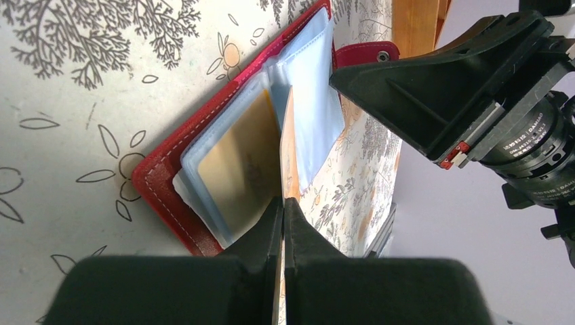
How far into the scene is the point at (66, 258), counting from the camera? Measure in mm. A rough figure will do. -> Approx. 82 mm
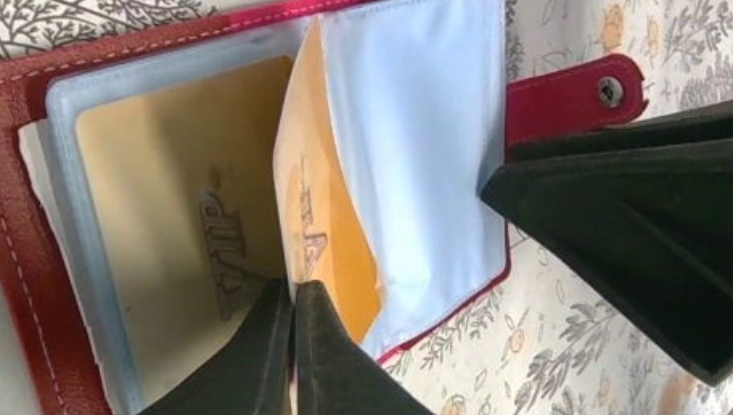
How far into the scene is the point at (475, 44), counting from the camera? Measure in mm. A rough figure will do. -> Approx. 191 mm
